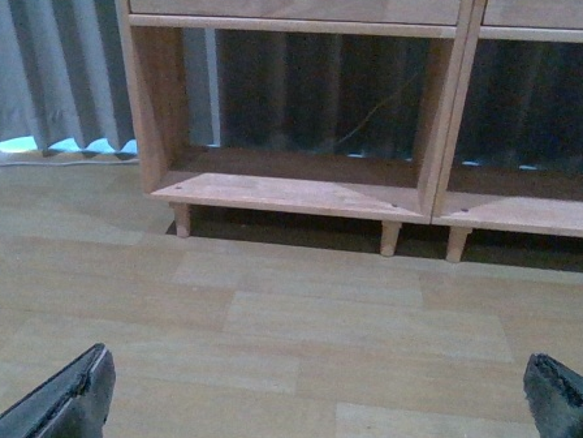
For this image, is the camera closer to the spot at pixel (158, 20) or not, when compared with the spot at pixel (73, 417)? Write 1 for yes and 0 for no. 0
Could you estimate how much farther the spot at pixel (65, 28) is from the camera than the spot at pixel (354, 200)? around 26.2 cm
Distance from the spot at pixel (158, 20) to the spot at pixel (354, 200)? around 54.3 cm
Which one is more distant from the lens: the spot at pixel (95, 95) or the spot at pixel (159, 312)? the spot at pixel (95, 95)
Guess how far the spot at pixel (257, 350) is from the lens. around 84.5 cm
Distance, the spot at pixel (73, 417) to the spot at pixel (159, 312)? around 87.7 cm
